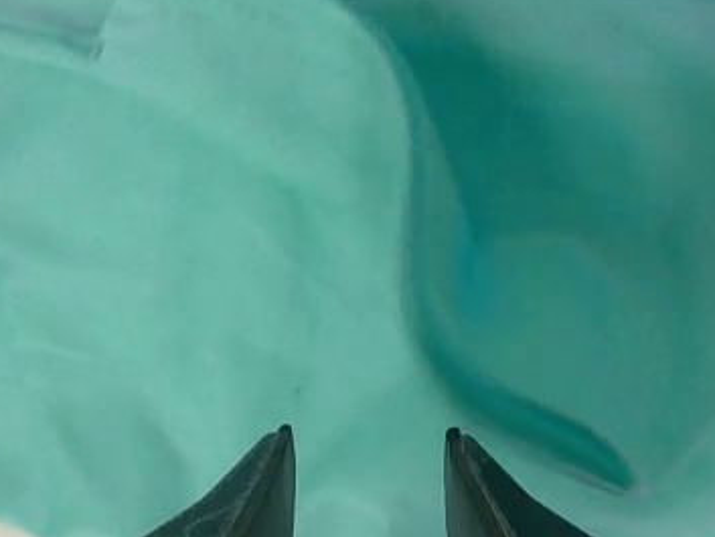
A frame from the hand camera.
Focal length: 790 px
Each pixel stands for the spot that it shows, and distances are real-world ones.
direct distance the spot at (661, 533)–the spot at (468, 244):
9.5 cm.
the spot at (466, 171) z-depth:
18.2 cm.
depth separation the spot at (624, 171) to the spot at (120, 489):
10.1 cm.
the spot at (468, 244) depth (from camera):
18.7 cm.
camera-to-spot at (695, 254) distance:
16.8 cm.
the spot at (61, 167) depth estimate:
22.7 cm.
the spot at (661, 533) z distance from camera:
20.2 cm.
